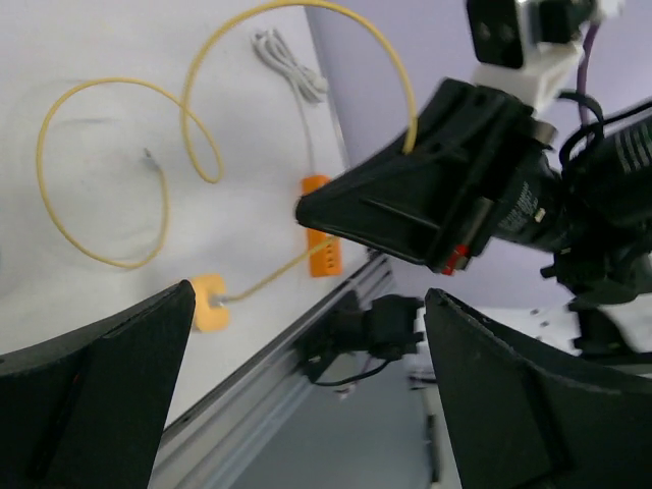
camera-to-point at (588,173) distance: 24 cm
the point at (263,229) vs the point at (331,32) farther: The point at (331,32)
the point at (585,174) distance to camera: 24 cm
